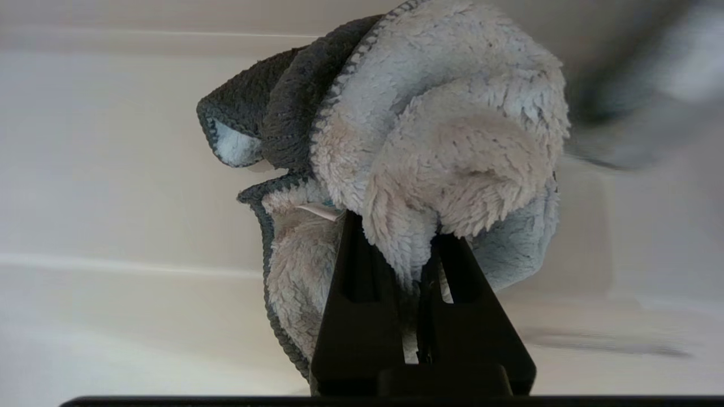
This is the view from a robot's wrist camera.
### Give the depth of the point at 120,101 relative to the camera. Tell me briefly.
The distance from the camera to the point at 120,101 is 175 mm.

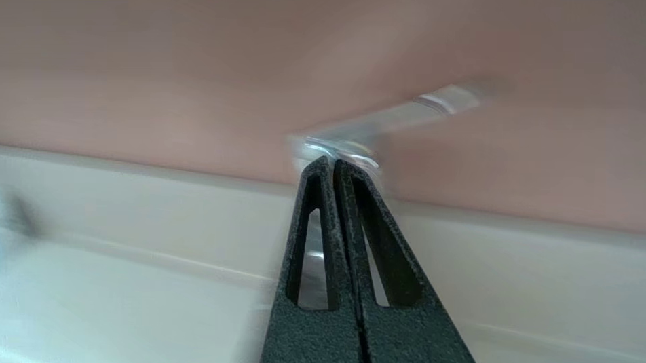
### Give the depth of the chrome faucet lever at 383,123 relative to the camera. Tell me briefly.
The distance from the camera to the chrome faucet lever at 383,123 is 250 mm.

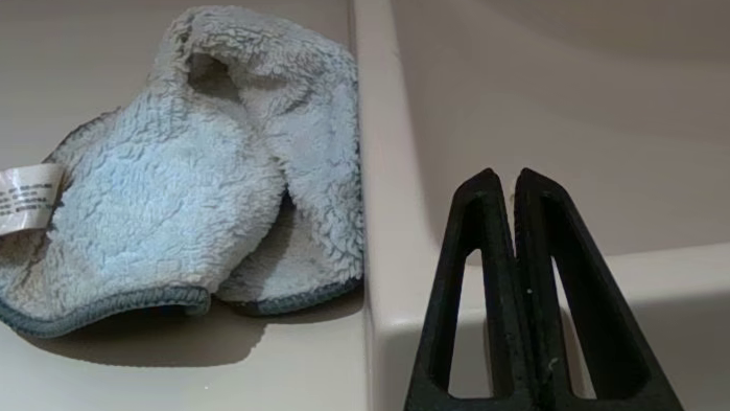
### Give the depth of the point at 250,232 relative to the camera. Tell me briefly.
The distance from the camera to the point at 250,232 is 205 mm.

